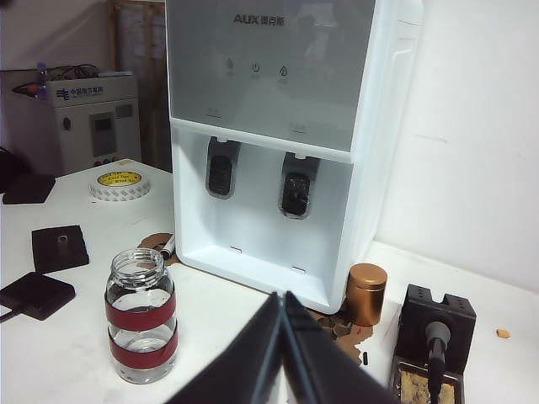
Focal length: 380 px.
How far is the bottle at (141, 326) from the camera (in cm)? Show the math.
Real size ~ 13.3 cm
Edge pixels: (137, 248), (145, 383)
Size in pixels = sqrt((145 - 137)**2 + (383 - 248)**2) = 135 px
Distance = focal length * real size / size in pixels = 380 * 13.3 / 135 = 37.4 cm
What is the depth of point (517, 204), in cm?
54.5
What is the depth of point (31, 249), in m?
0.576
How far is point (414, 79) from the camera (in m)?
0.556
